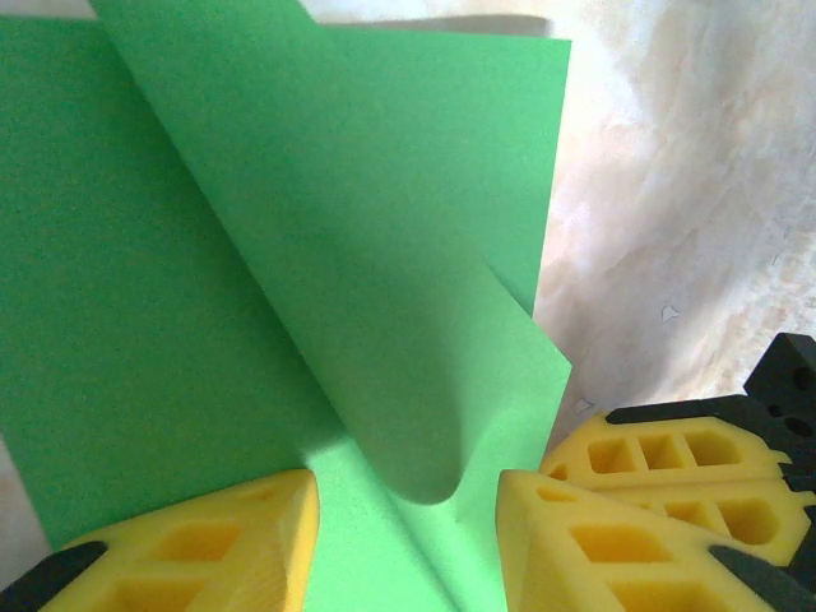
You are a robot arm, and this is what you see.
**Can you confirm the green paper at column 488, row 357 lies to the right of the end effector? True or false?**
true

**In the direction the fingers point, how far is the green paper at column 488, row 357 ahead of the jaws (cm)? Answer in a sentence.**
Looking down the gripper's axis, the fingertips are behind the green paper at column 488, row 357 by 1.8 centimetres.

